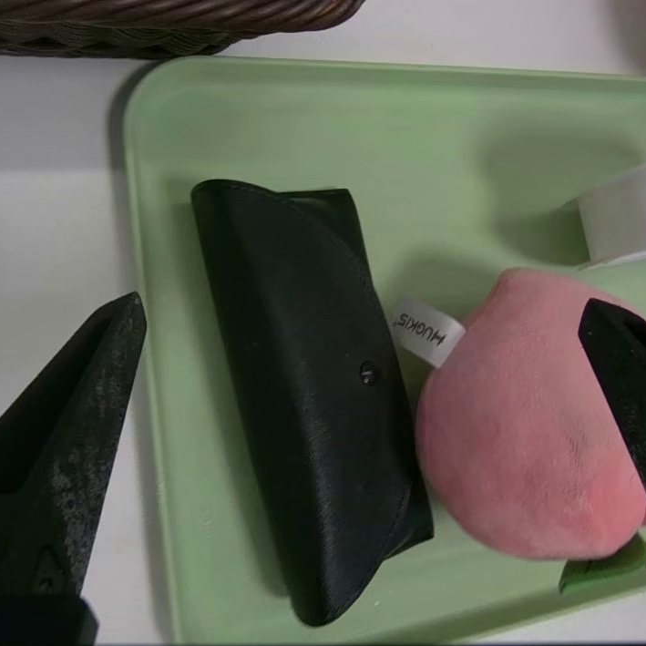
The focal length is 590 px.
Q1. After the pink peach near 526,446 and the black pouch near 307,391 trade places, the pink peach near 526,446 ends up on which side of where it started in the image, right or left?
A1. left

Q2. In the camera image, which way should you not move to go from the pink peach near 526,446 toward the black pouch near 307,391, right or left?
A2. right

